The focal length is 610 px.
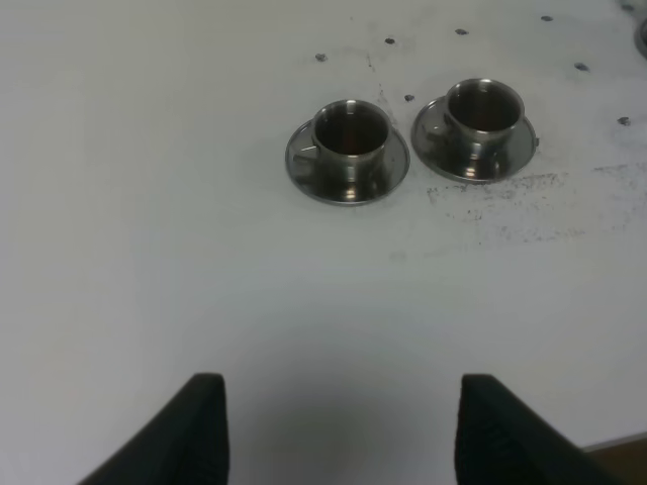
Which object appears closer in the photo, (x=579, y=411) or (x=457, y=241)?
(x=579, y=411)

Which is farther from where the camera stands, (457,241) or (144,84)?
(144,84)

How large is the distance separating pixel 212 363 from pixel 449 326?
0.492ft

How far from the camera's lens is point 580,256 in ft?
1.37

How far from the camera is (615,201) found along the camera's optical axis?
443 millimetres

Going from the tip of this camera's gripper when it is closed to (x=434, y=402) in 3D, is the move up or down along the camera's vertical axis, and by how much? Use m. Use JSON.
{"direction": "down", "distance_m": 0.062}

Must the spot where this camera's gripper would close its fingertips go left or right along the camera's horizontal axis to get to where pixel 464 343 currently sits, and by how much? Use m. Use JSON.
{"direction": "right", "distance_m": 0.081}

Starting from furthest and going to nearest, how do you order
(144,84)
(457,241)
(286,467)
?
(144,84) > (457,241) > (286,467)

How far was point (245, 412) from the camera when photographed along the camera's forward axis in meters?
0.36

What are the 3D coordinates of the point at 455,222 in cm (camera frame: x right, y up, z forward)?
(9.0, 1.7, 43.6)

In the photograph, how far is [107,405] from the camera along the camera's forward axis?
36.6cm

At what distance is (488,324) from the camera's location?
1.275ft

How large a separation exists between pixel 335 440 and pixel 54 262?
8.99 inches

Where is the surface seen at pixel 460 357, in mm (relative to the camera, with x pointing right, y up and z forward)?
(80, -68, 377)

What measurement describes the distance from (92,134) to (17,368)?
0.20m

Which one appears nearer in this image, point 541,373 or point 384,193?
point 541,373

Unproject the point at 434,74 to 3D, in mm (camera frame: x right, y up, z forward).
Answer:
(89, 145, 520)

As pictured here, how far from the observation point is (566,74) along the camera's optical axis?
515 millimetres

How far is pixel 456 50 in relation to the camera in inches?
21.08

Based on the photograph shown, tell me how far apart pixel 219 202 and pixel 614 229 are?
0.28 m

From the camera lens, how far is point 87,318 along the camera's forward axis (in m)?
0.40

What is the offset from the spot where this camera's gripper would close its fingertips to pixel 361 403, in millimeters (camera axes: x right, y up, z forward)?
(16, -63, 240)

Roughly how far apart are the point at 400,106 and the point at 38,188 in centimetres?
28.6

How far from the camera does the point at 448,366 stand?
1.226 ft

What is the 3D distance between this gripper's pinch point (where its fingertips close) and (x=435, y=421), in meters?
0.25

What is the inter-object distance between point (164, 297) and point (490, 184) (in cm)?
24.6

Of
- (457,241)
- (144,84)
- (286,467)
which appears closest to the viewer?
(286,467)
